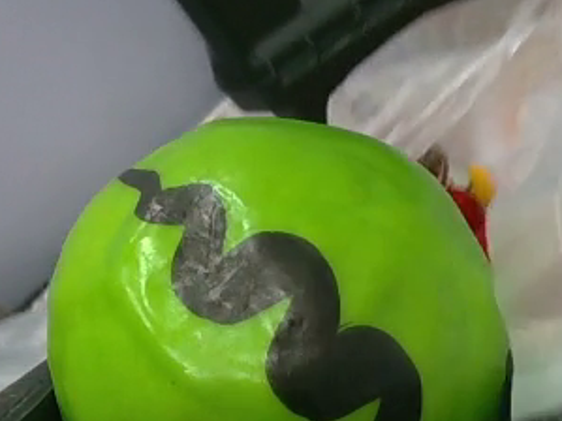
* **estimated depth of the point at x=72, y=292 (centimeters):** 11.2
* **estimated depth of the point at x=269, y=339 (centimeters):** 9.8
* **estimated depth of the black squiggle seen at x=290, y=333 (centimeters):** 9.8
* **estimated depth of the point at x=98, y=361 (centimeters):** 10.5
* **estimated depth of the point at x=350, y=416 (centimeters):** 9.7
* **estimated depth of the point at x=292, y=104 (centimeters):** 42.7
